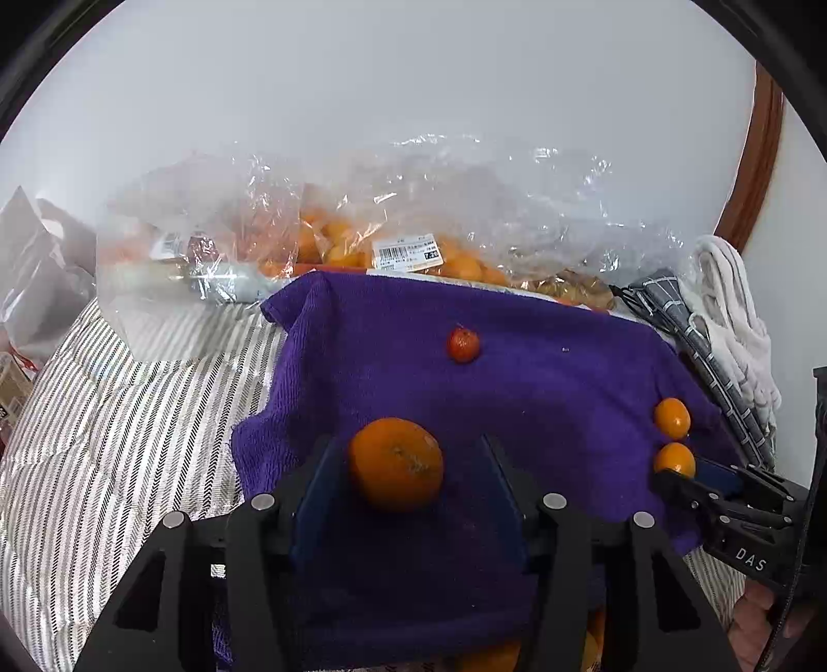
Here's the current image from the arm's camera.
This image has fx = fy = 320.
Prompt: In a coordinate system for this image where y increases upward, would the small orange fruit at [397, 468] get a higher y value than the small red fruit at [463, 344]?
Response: no

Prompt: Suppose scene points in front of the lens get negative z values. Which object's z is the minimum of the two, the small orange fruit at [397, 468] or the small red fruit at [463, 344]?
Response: the small red fruit

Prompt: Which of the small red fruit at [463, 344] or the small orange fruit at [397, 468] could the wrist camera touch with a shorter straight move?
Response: the small orange fruit

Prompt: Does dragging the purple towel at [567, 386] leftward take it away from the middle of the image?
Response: no

